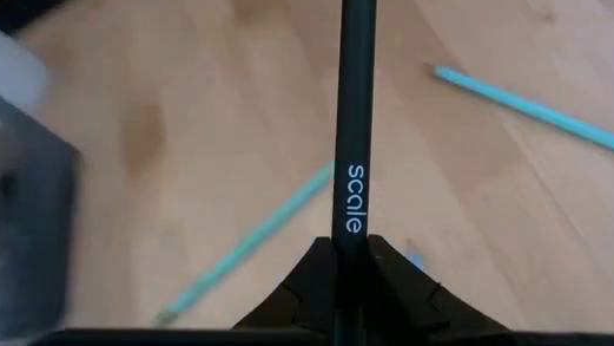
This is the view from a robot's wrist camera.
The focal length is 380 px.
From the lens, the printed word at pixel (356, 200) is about 10.1 centimetres away.
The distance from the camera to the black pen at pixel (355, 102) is 10.4 centimetres.
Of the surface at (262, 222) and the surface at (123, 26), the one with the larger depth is the surface at (123, 26).
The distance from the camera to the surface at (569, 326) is 18.7 centimetres.
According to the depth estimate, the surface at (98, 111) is 38.4 centimetres from the camera.
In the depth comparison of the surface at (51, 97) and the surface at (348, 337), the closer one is the surface at (348, 337).
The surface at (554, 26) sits 25.3 centimetres from the camera.
